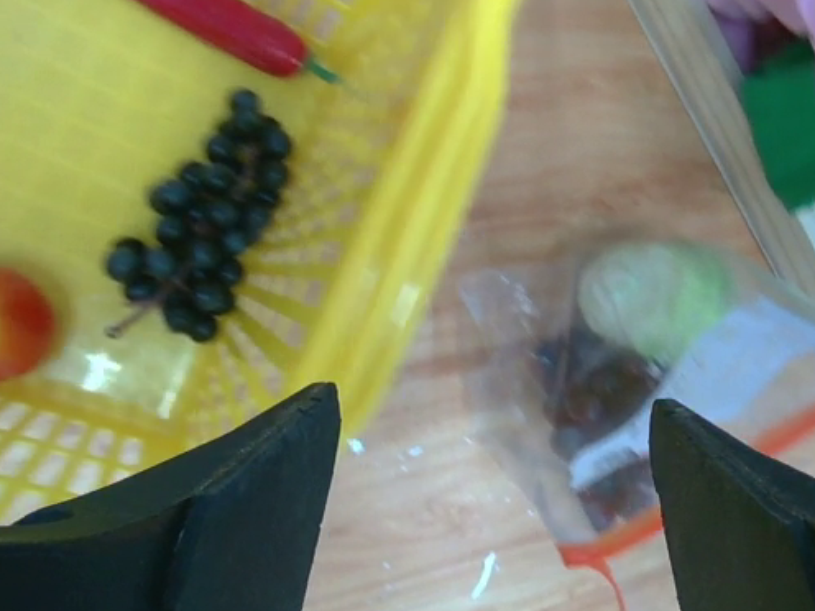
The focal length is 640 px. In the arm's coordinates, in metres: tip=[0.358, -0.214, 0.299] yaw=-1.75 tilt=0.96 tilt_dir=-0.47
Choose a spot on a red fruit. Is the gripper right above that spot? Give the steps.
Red fruit: at (9, 324)
Spot straight below the gripper: (330, 362)
Gap right in the image: about -0.158 m
Gap up in the image: about 0.019 m
Image right, in the arm's axes = (cos(yaw), sin(yaw)) = (cos(-1.75), sin(-1.75)) = (-0.178, -0.984)
Image up, in the arm's axes = (-sin(yaw), cos(yaw)) = (0.984, -0.178)
Move = gap right * image right + gap up * image up = -0.158 * (-0.178, -0.984) + 0.019 * (0.984, -0.178) = (0.047, 0.152) m
Goal = tip + move = (0.358, -0.214) + (0.047, 0.152) = (0.405, -0.062) m
Distance to move = sqrt(0.047^2 + 0.152^2) = 0.159 m
Lined up (within 0.02 m)? 0.159 >= 0.02, so no
